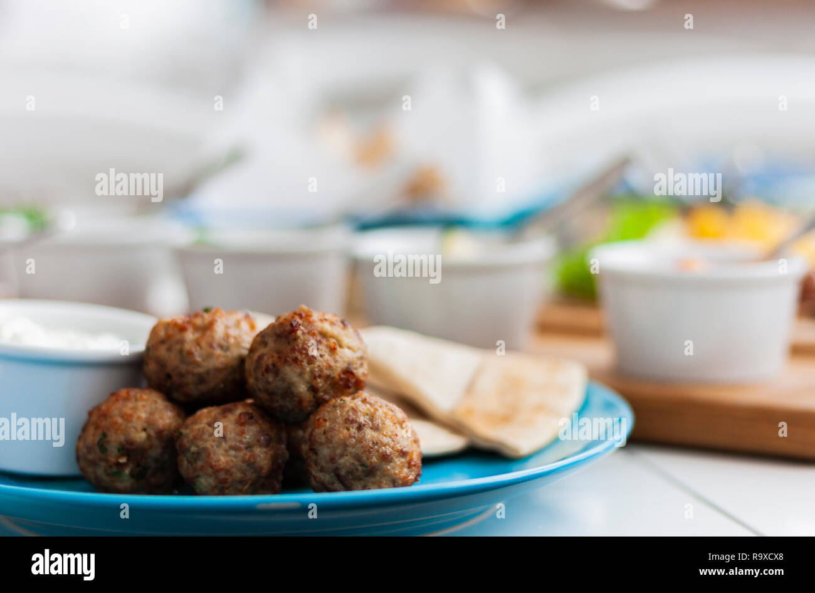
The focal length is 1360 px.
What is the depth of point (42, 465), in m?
0.45
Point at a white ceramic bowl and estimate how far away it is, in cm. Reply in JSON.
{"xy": [697, 312], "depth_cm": 56.5}
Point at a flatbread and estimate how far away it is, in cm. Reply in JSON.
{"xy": [478, 388], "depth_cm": 50.8}
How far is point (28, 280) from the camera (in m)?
0.65
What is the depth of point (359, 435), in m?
0.42
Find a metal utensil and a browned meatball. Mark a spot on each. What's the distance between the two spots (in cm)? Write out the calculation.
Metal utensil: pixel (575, 201), depth ≈ 67.6 cm
Browned meatball: pixel (304, 363), depth ≈ 43.1 cm
Offset across the image ≈ 13.5 cm
Depth offset = 67.6 - 43.1 = 24.5 cm
Distance = √(offset across the image² + depth offset²) = √(13.5² + 24.5²) = 28.0 cm
